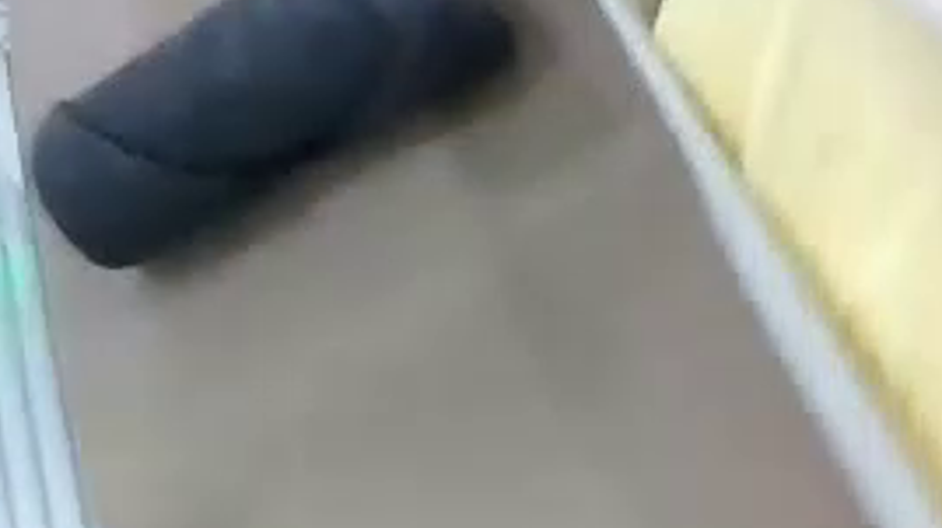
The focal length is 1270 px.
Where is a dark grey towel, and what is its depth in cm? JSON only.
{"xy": [355, 36], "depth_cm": 50.6}
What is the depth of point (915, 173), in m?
0.31
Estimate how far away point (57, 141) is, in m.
0.55
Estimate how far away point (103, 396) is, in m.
0.59
